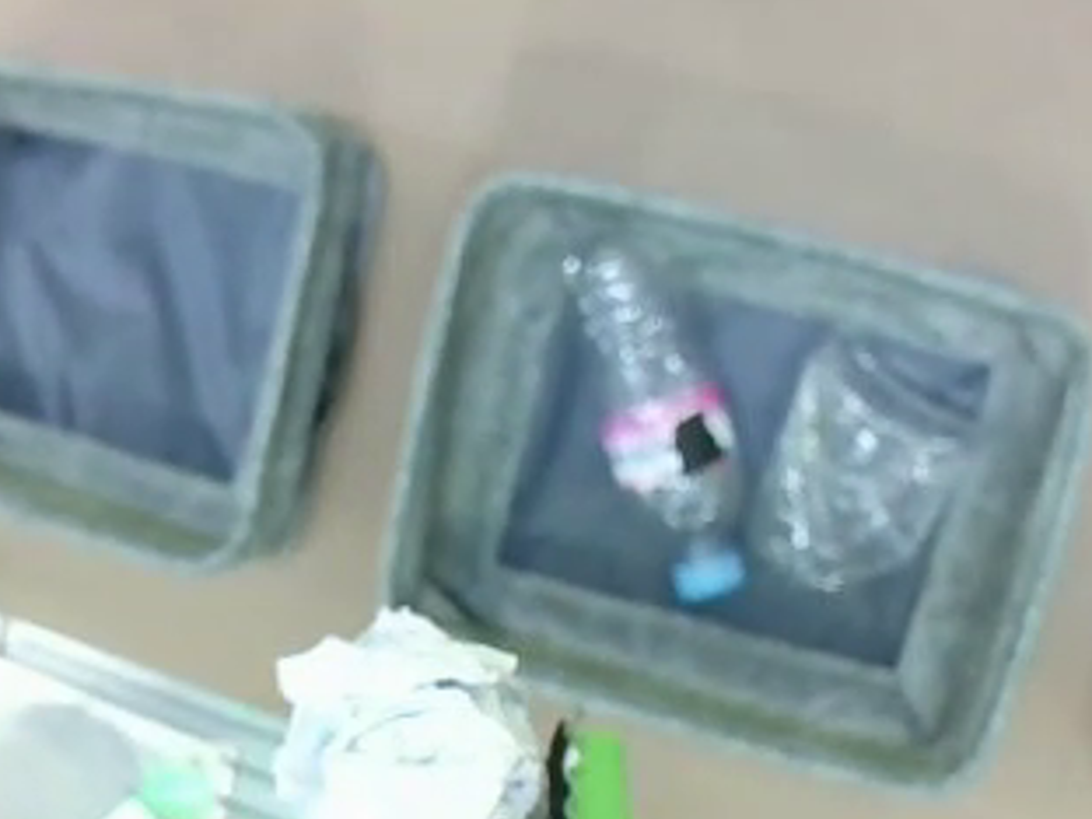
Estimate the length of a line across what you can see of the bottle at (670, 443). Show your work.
Real span ≈ 16.8 cm
Endpoints: (610, 244), (716, 596)
Apparent span = √((716 − 610)² + (596 − 244)²) = 368 px
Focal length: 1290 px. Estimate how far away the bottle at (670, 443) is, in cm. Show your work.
Depth = focal length × real span ÷ apparent span = 1290 × 16.8 ÷ 368 = 58.9 cm
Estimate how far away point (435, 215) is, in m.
0.632
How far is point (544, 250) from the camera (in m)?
0.607
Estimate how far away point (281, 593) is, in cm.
67.9
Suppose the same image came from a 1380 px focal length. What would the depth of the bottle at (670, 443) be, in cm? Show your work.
Depth = focal length × real span ÷ apparent span = 1380 × 16.8 ÷ 368 = 63.0 cm
